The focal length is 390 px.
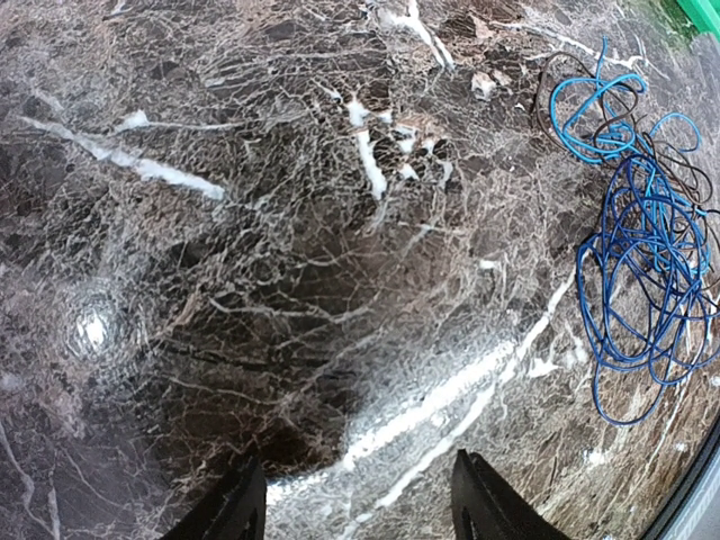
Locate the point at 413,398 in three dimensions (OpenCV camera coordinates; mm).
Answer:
(23, 46, 135)

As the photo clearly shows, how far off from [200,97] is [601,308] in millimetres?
206

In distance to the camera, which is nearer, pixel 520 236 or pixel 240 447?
pixel 240 447

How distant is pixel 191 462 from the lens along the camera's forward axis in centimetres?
10.9

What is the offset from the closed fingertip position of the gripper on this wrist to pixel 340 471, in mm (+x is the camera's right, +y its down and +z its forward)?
(-6, 17, 32)

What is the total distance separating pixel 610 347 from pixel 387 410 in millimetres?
131

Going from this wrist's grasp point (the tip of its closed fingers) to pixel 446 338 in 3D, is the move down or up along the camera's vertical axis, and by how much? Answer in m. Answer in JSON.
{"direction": "up", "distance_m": 0.029}

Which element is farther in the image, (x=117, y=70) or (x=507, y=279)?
(x=507, y=279)

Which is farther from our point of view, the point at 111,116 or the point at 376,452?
the point at 376,452

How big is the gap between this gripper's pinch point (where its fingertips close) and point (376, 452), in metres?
0.039

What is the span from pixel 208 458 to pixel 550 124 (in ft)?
0.682

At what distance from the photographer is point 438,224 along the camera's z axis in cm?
14.2

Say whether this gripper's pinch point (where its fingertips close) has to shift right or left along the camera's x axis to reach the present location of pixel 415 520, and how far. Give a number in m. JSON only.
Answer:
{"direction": "right", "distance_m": 0.024}

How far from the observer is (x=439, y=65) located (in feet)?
0.484

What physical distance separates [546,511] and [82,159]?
0.834 feet

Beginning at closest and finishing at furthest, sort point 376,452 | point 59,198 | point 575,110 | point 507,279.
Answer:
point 59,198
point 376,452
point 507,279
point 575,110

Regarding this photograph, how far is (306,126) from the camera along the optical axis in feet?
0.419

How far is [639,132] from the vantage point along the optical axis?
0.654 ft

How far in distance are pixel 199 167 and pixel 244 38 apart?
0.177 feet

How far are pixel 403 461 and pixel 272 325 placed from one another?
0.071 metres

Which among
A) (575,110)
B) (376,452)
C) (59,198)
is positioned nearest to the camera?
(59,198)

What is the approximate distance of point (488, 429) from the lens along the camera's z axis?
0.145m

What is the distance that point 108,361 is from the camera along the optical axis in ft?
0.339

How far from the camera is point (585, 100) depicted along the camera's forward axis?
0.180m

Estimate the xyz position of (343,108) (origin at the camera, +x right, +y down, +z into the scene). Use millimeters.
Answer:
(-3, -59, 133)

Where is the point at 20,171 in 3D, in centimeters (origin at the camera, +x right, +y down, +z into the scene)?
(-11.3, -3.4, 9.5)

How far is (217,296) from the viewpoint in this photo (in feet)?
0.380
